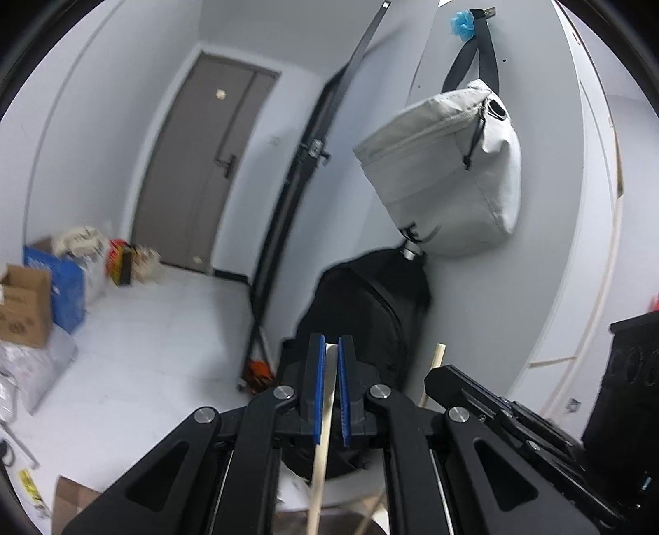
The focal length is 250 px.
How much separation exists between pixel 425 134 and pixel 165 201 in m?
2.231

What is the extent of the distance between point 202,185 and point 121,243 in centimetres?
88.6

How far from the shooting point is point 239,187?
1995mm

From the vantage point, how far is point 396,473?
49 mm

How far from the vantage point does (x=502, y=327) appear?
29.3cm

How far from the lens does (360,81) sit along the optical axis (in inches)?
37.80

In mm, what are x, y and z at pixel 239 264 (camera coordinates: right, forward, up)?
(-816, 2212, 146)

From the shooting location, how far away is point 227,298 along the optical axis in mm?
1832

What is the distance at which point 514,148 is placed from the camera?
0.813 feet

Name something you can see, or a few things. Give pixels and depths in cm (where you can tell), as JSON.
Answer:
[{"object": "grey bag", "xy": [445, 173], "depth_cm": 25.9}, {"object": "pale floor", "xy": [165, 329], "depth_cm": 111.4}, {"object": "dark pole", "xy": [297, 198], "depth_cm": 79.3}, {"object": "black backpack", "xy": [371, 305], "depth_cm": 37.0}, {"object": "chopstick", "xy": [327, 415]}, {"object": "closed grey door", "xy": [198, 165], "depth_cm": 179.7}]

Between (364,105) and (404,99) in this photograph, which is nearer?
(404,99)

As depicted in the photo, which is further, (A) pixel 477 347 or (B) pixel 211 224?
(B) pixel 211 224

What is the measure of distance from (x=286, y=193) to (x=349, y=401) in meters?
1.938

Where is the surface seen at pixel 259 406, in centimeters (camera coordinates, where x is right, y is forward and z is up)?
(-2.3, 7.5, -4.2)

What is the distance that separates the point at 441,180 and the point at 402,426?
28.5 cm

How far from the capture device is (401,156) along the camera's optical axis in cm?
26.3

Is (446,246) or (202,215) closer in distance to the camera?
(446,246)

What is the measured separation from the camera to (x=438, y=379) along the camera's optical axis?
0.131 metres
